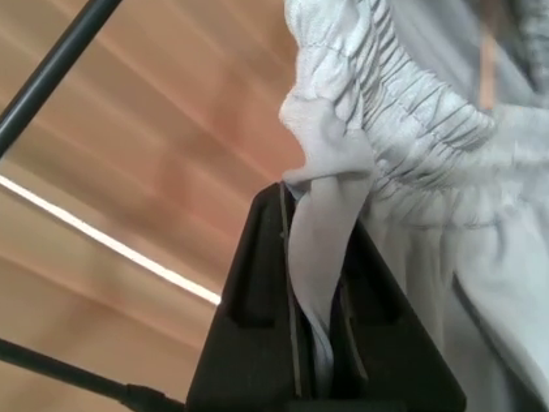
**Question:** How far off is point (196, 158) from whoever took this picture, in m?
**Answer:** Its depth is about 0.759 m.

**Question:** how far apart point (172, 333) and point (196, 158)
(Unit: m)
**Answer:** roughly 0.354 m

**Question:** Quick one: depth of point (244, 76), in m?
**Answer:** Somewhere near 0.773 m.

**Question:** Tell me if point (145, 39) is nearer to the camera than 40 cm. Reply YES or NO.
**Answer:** NO

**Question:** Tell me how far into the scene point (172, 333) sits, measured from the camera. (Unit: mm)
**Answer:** Estimated at 836 mm.

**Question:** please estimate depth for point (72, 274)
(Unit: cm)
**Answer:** Depth: 71.6 cm.

